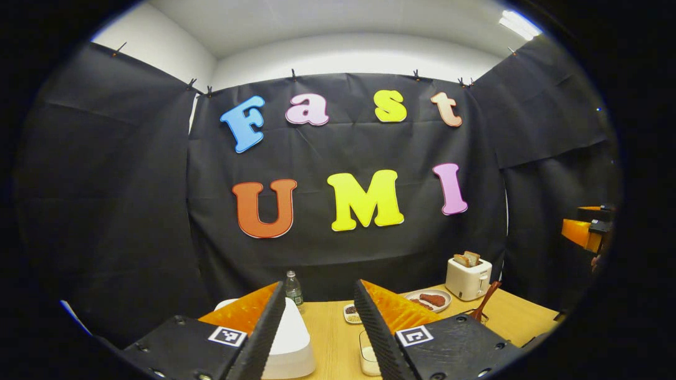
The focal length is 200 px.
**Question:** Say the depth of the plate @ column 428, row 299. (Unit: centimeters)
**Answer:** 60.9

**Question:** How far is the toaster @ column 468, row 278 from where the picture was taken in centimeters?
**Answer:** 52.8

**Question:** Find which of the spot at column 471, row 128 and the spot at column 170, row 184 lies farther from the camera.
**Answer:** spot at column 471, row 128

**Question:** Where along the depth axis is the spot at column 380, row 116, counting from the camera in centimeters?
**Answer:** 97.6

